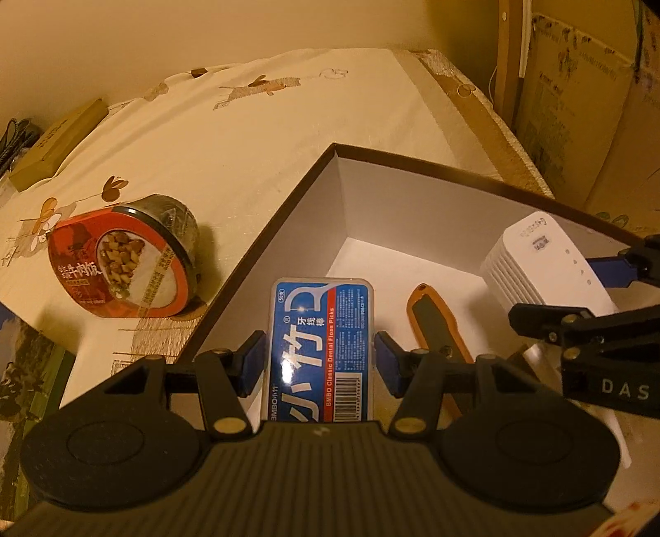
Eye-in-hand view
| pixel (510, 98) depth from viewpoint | 41.4 centimetres |
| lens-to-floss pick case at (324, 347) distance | 14.2 centimetres |
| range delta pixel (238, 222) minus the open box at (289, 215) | 16.2 centimetres |
